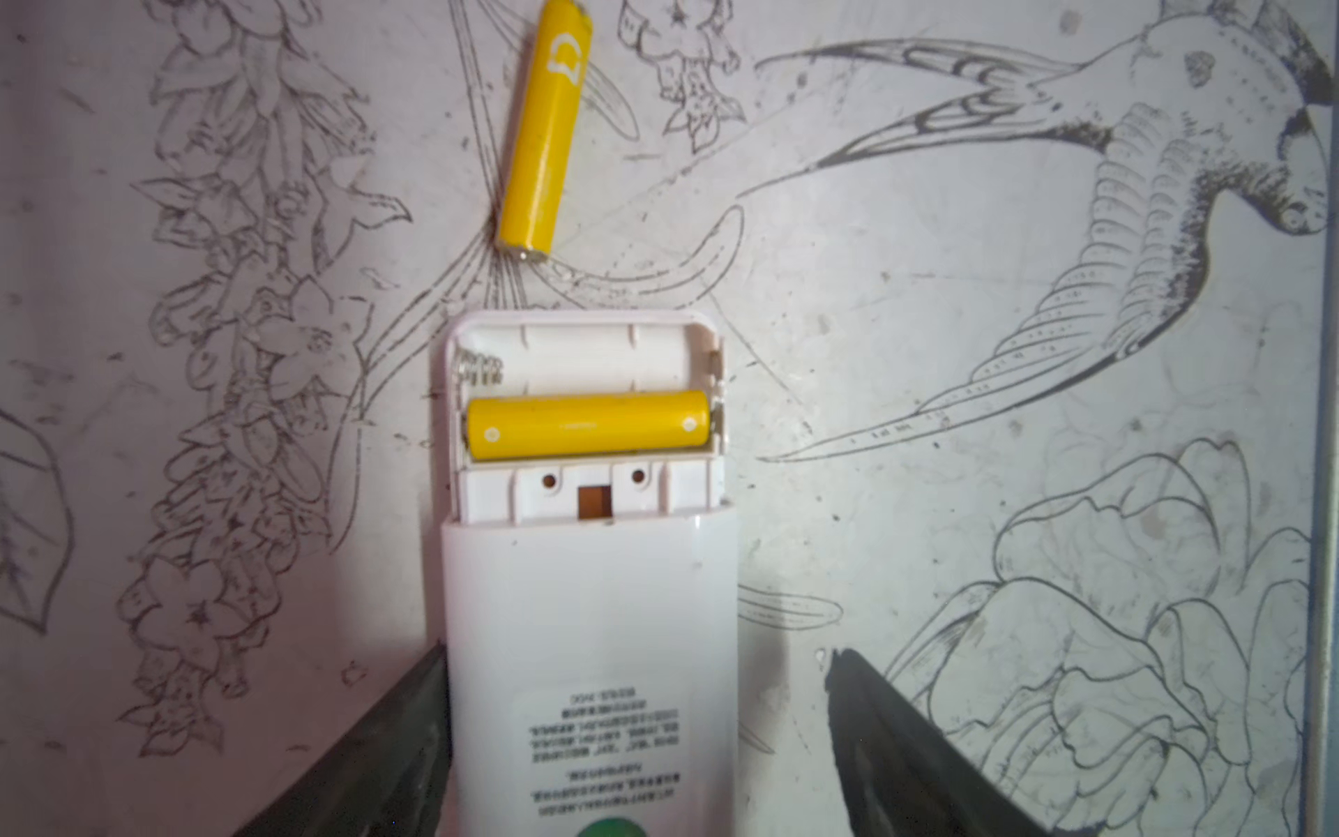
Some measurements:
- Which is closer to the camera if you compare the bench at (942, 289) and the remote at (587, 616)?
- The remote
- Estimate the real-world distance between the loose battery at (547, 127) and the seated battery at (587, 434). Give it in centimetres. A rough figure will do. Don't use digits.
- Five centimetres
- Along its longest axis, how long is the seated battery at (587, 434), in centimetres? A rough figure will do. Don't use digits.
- Four centimetres
